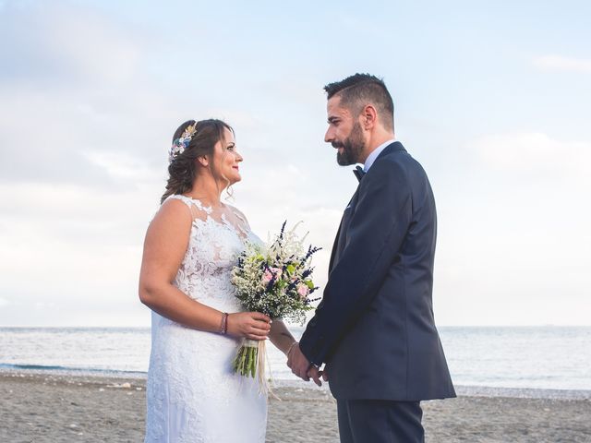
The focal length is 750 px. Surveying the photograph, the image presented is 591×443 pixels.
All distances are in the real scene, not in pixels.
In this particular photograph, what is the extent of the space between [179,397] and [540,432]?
836 centimetres

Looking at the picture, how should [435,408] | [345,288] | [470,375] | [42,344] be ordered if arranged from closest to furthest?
[345,288], [435,408], [470,375], [42,344]

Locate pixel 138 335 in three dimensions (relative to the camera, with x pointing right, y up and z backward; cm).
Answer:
(-1657, -1200, -7938)

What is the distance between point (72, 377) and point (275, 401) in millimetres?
6833

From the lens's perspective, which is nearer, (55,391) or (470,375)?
(55,391)

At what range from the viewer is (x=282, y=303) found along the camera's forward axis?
3.70 meters

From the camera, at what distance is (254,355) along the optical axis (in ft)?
12.3

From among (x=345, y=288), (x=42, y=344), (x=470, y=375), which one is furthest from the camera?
(x=42, y=344)

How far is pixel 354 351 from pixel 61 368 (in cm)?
2316

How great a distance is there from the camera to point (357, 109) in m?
3.78

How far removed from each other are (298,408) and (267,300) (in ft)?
30.1

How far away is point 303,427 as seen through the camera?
400 inches

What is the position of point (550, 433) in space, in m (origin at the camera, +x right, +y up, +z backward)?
(3.59, -2.98, -10.60)

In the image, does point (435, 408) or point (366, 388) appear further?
point (435, 408)

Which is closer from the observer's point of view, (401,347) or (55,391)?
(401,347)

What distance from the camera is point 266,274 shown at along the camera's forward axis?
361 cm

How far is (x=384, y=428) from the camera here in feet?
11.0

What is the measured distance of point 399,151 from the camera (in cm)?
363

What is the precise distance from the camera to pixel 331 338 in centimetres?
348

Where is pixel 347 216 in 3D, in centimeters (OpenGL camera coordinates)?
(26, 2, -370)

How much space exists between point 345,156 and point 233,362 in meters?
1.18

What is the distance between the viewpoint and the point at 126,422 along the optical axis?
392 inches

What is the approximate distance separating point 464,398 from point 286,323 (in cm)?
1233
